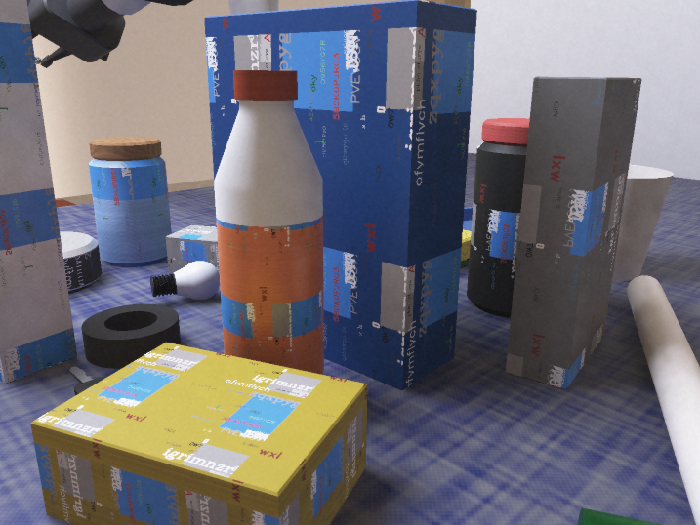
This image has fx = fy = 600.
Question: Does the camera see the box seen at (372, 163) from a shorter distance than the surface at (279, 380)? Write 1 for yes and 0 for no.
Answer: 0

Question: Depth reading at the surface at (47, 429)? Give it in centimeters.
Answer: 22.6cm

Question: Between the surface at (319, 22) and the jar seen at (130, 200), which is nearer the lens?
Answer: the surface at (319, 22)

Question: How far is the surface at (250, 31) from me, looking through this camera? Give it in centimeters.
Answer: 35.6cm

